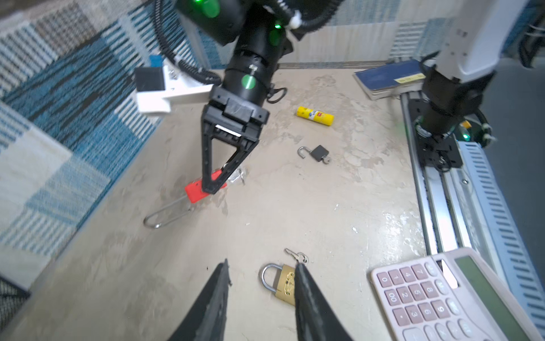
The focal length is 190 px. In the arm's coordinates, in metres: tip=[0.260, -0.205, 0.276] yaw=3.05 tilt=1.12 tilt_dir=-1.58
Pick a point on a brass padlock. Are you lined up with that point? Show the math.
Brass padlock: pixel (284, 291)
Where the gripper would land if lowered straight down: (288, 305)
Gap right in the picture ≈ -0.004 m
Gap up in the picture ≈ 0.016 m
Picture right, in the arm's axes = (cos(yaw), sin(yaw)) = (cos(3.05), sin(3.05)) = (-0.996, 0.091)
Picture up, in the arm's axes = (-sin(yaw), cos(yaw)) = (-0.091, -0.996)
Move = gap right × picture right + gap up × picture up = -0.004 × (-0.996, 0.091) + 0.016 × (-0.091, -0.996) = (0.003, -0.016) m
New position = tip + move = (0.260, -0.205) + (0.003, -0.016) = (0.263, -0.221) m
Distance to move = √(0.003² + (-0.016)²) = 0.016 m
Lined up (within 0.02 m)? 0.016 < 0.02, so yes
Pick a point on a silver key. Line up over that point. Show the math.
Silver key: pixel (298, 257)
Where the gripper would land if lowered straight down: (288, 305)
Gap right in the picture ≈ 0.022 m
Gap up in the picture ≈ 0.064 m
Picture right, in the arm's axes = (cos(yaw), sin(yaw)) = (cos(3.05), sin(3.05)) = (-0.996, 0.091)
Picture up, in the arm's axes = (-sin(yaw), cos(yaw)) = (-0.091, -0.996)
Move = gap right × picture right + gap up × picture up = 0.022 × (-0.996, 0.091) + 0.064 × (-0.091, -0.996) = (-0.028, -0.062) m
New position = tip + move = (0.260, -0.205) + (-0.028, -0.062) = (0.232, -0.267) m
Distance to move = √((-0.028)² + (-0.062)²) = 0.068 m
Already lined up (within 0.02 m)? 0.068 ≥ 0.02, so no
